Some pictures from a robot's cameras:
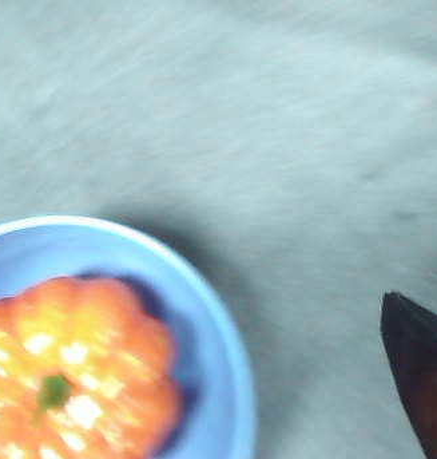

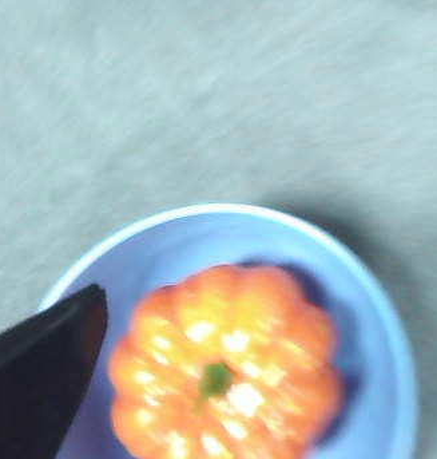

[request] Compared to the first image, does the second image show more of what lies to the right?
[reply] no
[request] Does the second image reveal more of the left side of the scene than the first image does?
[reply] yes
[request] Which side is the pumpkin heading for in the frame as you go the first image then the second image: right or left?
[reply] right
